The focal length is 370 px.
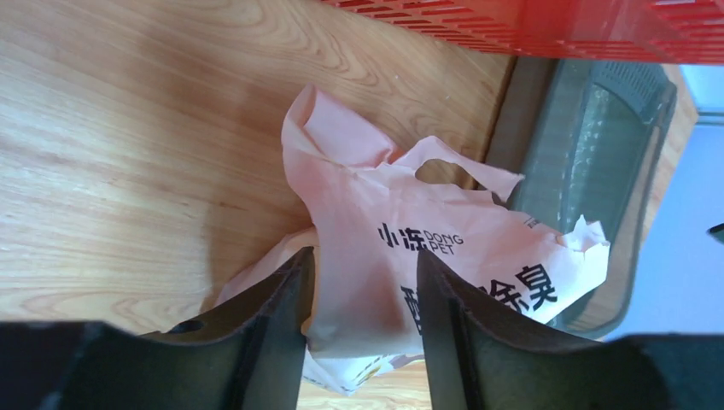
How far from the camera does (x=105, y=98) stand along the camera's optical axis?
0.675 ft

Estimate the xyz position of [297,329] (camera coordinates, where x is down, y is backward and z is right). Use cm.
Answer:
(3.5, -10.8, -2.1)

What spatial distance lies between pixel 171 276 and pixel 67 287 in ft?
0.182

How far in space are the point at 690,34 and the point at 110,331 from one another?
0.247 meters

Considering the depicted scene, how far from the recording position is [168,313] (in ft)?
0.836

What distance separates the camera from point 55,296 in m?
0.216

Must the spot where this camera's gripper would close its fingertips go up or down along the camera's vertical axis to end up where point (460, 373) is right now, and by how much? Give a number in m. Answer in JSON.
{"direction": "down", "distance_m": 0.017}

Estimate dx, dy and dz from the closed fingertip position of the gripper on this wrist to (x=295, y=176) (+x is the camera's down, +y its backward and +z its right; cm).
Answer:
(-3.2, -2.0, -3.2)

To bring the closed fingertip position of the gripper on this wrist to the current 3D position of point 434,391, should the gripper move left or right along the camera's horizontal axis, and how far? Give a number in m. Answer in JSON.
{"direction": "right", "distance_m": 0.020}

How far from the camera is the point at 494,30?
0.242 metres

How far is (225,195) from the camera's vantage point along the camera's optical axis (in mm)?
257

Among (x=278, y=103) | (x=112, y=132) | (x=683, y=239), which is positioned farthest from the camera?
(x=683, y=239)

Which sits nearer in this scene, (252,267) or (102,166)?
(102,166)

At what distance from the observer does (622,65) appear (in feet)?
1.253

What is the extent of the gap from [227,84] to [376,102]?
0.393 ft

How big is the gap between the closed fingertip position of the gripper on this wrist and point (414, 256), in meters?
0.034

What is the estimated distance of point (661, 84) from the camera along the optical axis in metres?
0.439

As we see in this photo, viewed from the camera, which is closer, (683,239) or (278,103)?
(278,103)

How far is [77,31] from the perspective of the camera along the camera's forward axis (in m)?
0.192

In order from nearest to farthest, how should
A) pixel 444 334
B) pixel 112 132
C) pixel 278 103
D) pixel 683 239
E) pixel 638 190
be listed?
pixel 444 334, pixel 112 132, pixel 278 103, pixel 638 190, pixel 683 239

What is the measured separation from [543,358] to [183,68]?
9.71 inches

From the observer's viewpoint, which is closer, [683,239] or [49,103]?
[49,103]

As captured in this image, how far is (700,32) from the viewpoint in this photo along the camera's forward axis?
6.66 inches

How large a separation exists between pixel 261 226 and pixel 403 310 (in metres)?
0.162

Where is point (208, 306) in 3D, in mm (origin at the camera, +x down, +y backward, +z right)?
(72, -270, -117)

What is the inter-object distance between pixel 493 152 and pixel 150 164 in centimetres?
30.7

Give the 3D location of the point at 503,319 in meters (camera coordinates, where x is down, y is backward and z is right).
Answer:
(0.025, -0.082, 0.030)
